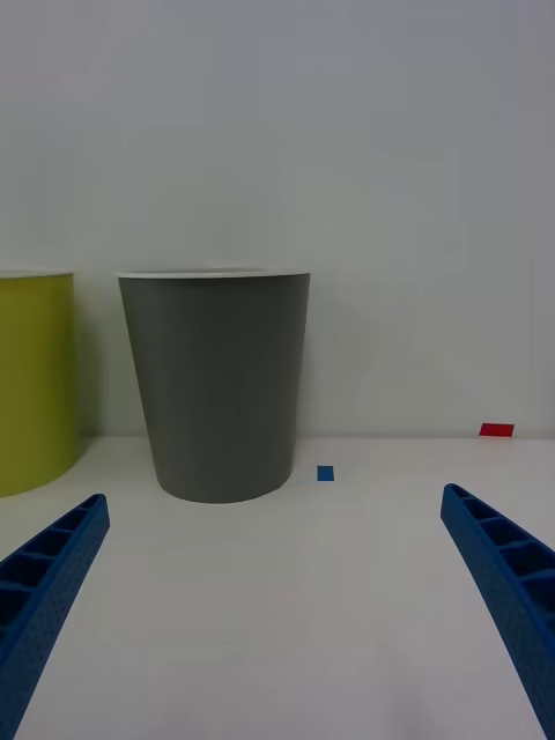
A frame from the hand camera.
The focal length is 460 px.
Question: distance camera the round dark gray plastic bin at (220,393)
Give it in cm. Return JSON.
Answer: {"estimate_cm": 42}

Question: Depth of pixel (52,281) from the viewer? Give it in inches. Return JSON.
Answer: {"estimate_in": 18}

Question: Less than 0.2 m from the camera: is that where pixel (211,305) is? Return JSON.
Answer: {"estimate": false}

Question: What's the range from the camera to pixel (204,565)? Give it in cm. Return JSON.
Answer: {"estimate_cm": 37}

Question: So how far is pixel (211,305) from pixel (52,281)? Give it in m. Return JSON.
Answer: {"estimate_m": 0.19}

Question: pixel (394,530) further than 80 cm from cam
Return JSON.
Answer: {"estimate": false}

